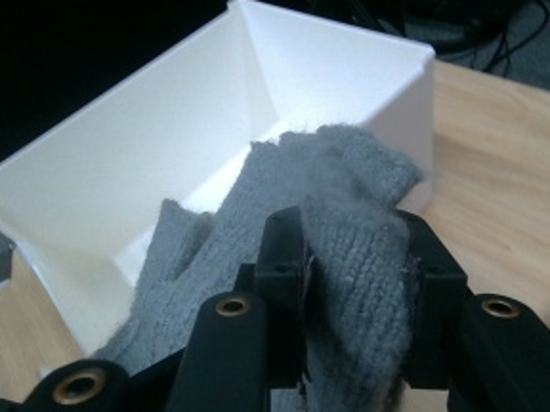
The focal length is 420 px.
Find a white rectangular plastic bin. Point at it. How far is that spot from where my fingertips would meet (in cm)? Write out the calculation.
Where the fingertips would meet: pixel (333, 248), depth: about 11.2 cm
White rectangular plastic bin: pixel (277, 71), depth: about 41.3 cm
Forward = object depth - fingertip depth = 41.3 - 11.2 = 30.1 cm
Right of the fingertips: about -3.2 cm
Down from the fingertips: about -15.9 cm
Distance = sqrt(forward^2 + right^2 + down^2) = sqrt(30.1^2 + (-3.2)^2 + (-15.9)^2) = 34.2 cm
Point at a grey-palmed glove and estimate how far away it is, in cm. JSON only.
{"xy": [331, 172], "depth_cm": 10.1}
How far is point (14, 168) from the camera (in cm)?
31.5
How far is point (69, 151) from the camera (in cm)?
33.7
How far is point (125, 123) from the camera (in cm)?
35.8
